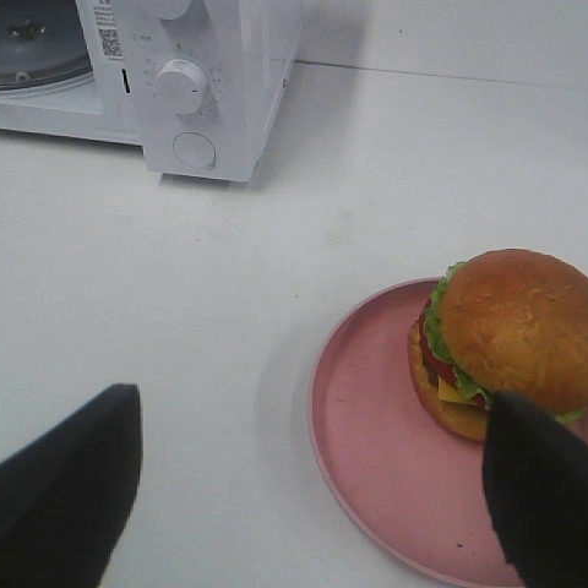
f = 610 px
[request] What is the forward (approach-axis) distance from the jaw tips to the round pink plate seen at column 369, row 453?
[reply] Around 204mm to go.
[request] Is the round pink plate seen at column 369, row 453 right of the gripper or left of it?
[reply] Easy: right.
